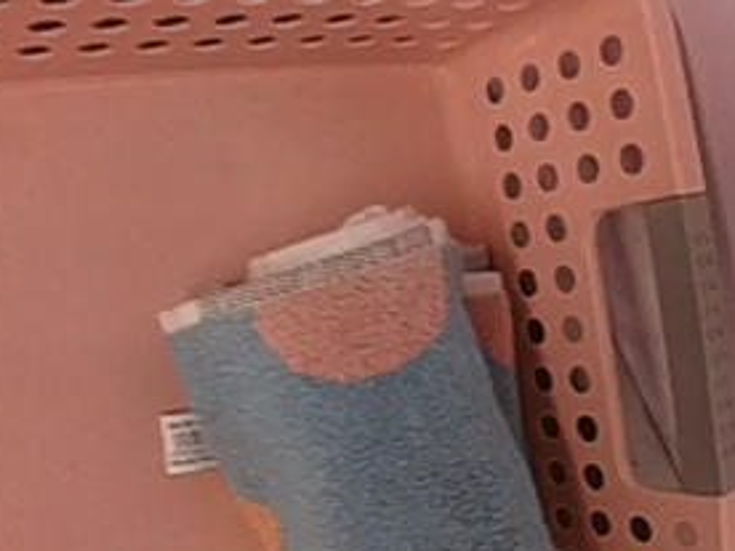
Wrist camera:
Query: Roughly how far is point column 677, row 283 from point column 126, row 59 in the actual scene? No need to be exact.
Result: 15 cm
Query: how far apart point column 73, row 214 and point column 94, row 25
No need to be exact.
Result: 5 cm
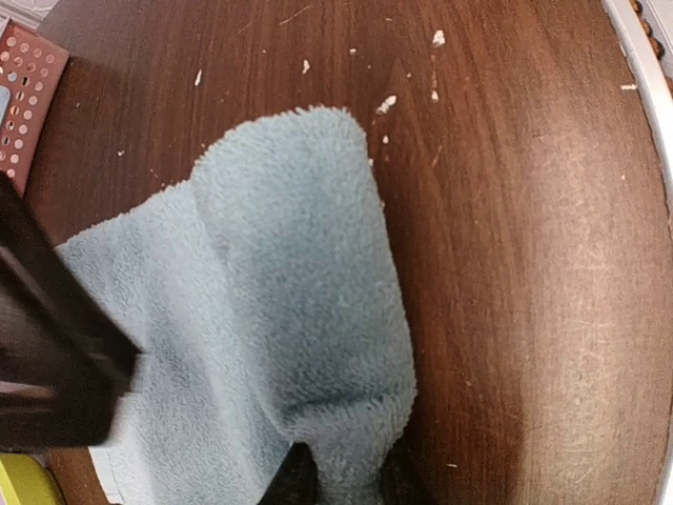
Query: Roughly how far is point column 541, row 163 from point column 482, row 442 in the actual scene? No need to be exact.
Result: 9 cm
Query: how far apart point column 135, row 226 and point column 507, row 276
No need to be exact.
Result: 16 cm
